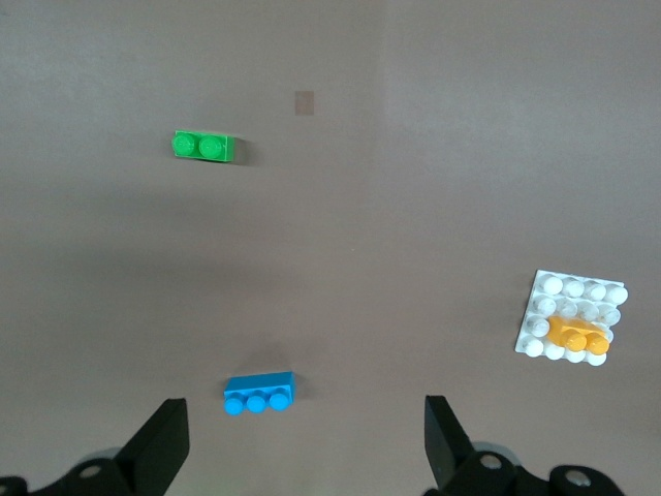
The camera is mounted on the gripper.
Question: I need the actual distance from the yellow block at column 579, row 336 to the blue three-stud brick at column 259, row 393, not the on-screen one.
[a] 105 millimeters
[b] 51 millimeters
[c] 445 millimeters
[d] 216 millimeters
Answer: c

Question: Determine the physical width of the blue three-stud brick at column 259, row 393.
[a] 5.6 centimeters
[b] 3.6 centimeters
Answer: a

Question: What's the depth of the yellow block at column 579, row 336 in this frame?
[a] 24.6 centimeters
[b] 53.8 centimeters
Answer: b

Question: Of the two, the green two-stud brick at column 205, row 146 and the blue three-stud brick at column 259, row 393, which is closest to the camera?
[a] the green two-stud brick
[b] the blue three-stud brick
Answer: a

